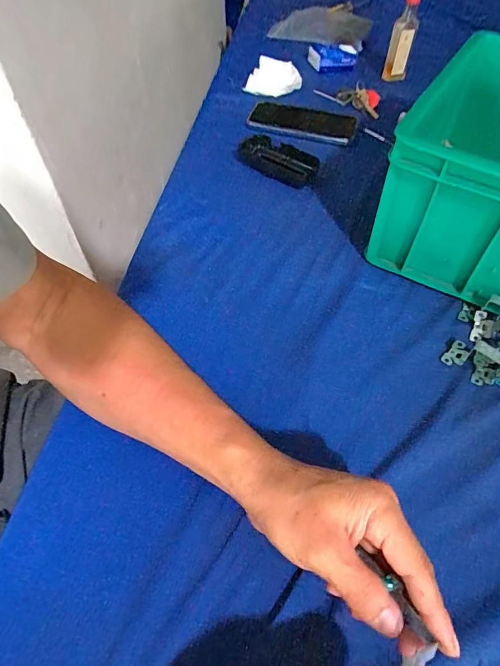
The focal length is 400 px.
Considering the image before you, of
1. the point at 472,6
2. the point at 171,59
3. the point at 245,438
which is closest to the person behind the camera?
the point at 245,438

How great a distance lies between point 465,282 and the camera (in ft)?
1.38

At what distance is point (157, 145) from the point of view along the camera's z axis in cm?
102.2

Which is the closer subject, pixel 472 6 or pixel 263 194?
pixel 263 194

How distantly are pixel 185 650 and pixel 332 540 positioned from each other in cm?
13.8

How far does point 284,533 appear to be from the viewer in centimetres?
23.2

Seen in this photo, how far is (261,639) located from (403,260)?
1.249 feet

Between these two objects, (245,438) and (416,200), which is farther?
(416,200)

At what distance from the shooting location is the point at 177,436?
293 mm

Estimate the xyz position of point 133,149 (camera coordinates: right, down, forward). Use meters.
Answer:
(-0.263, -0.416, 0.990)

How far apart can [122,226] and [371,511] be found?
0.96m

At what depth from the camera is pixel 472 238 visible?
1.275ft

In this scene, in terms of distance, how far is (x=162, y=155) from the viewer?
1.02m

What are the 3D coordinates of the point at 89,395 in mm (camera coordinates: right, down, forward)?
(-122, 49, 316)

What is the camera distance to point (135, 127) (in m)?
0.98

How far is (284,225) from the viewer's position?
52.2 centimetres

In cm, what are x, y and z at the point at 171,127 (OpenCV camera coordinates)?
(-18.3, -48.1, 101.9)

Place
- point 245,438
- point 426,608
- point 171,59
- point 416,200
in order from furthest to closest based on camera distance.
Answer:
point 171,59 → point 416,200 → point 245,438 → point 426,608

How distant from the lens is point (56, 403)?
464 mm

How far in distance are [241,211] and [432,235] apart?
239 millimetres

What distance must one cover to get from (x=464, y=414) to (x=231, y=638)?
0.864 feet

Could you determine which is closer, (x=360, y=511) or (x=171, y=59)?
(x=360, y=511)

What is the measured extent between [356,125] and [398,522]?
615mm
